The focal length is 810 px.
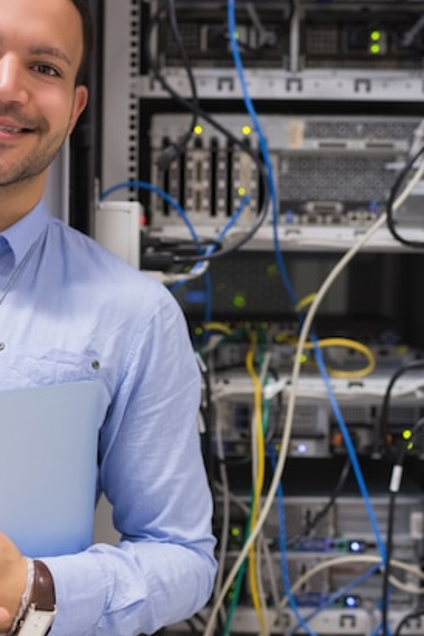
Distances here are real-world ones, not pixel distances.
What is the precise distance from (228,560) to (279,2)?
4.17ft

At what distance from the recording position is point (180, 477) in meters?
1.07

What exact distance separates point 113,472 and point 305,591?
95 centimetres

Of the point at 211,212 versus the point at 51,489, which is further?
the point at 211,212

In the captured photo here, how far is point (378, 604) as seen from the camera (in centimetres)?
185

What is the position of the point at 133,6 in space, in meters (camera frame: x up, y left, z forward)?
(0.66, 0.17, 1.74)

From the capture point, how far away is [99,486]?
116 cm

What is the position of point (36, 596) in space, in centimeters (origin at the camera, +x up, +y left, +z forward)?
(-32, 20, 91)

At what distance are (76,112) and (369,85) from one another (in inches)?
34.7

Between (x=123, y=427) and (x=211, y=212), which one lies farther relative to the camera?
(x=211, y=212)

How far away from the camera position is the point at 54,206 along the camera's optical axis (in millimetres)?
1321

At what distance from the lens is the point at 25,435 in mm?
950

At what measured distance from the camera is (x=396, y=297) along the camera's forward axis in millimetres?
2222

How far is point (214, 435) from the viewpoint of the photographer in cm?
185

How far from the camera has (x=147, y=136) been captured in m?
2.05

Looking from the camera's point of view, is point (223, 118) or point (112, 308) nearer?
point (112, 308)

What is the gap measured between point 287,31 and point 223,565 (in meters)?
1.21

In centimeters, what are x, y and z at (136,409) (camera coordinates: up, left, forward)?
(-12, 10, 107)

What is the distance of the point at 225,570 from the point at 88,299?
3.31 feet

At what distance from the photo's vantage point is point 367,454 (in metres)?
1.94

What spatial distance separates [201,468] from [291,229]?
2.65 feet
